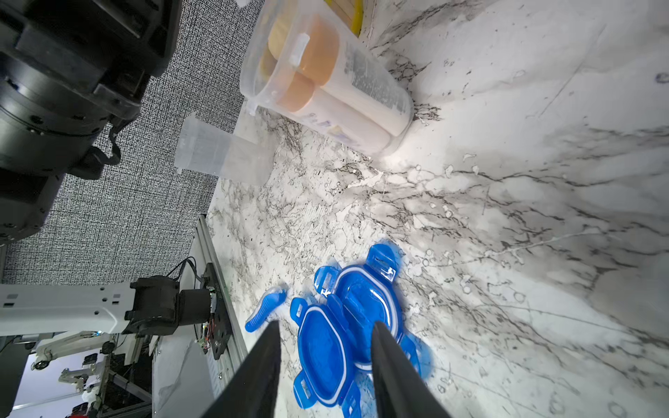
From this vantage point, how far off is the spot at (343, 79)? 0.166 metres
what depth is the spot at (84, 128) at 0.161 metres
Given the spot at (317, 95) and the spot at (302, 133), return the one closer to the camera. The spot at (317, 95)
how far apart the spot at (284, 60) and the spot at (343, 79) 0.047 metres
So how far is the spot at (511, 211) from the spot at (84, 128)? 0.295 metres
